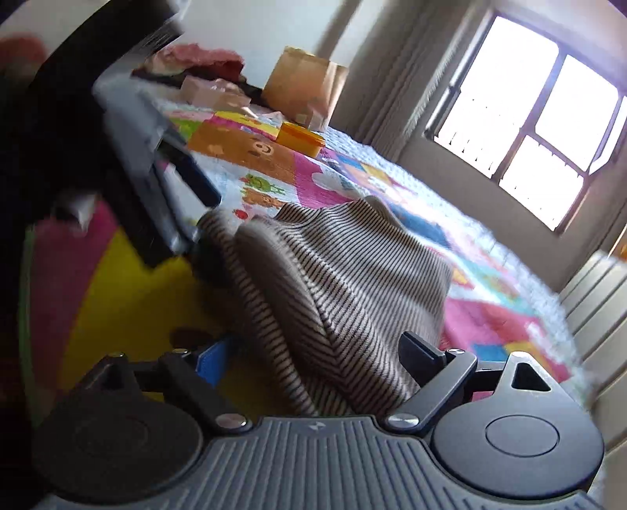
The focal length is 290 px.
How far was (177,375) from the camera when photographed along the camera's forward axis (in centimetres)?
7.2

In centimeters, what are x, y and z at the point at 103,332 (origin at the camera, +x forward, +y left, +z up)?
(14.5, 13.5, -4.2)

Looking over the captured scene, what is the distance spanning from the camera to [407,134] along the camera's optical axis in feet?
7.113

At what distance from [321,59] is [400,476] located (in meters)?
1.335

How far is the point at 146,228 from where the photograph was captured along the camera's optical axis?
11.1 cm

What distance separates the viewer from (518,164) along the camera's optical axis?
1.777m

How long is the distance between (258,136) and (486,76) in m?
2.357

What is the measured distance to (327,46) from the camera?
1.641 m

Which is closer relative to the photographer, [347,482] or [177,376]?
[347,482]

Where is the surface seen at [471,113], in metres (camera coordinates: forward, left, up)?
(1.928, -1.266, 1.250)

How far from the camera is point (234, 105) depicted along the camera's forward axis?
0.806 metres

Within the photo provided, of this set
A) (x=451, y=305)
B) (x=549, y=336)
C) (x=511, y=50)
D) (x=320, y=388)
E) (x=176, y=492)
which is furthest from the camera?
(x=511, y=50)

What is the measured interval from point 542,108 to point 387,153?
143.4cm

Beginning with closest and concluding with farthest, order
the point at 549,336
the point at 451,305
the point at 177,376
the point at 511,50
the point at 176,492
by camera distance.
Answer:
the point at 176,492, the point at 177,376, the point at 451,305, the point at 549,336, the point at 511,50

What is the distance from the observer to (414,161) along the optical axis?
2.233 meters

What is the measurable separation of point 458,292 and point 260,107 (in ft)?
3.888

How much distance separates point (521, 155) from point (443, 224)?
1759 mm

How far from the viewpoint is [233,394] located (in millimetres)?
157

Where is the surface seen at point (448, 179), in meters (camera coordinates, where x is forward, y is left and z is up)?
(2.082, -1.035, 0.688)

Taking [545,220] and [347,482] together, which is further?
[545,220]

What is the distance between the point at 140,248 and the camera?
0.371 ft

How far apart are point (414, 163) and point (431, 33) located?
47.98 inches

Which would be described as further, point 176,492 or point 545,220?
point 545,220
